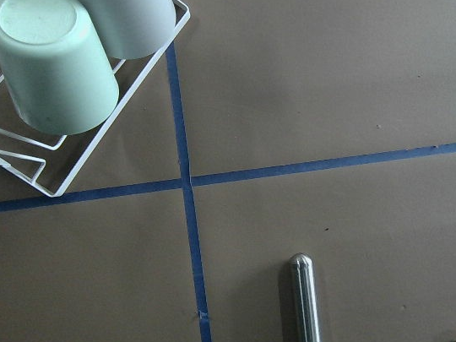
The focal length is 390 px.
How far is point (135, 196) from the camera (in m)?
0.385
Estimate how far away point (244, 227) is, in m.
0.395
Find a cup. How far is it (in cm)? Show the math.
Pixel: (61, 82)
Edges: (5, 79), (100, 41)
Size in the image = √((100 − 5)² + (79 − 41)²) = 102 px
Real size ≈ 6.5 cm
Depth = focal length × real size ÷ size in the image = 390 × 6.5 ÷ 102 = 24.9 cm
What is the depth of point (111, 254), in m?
0.380
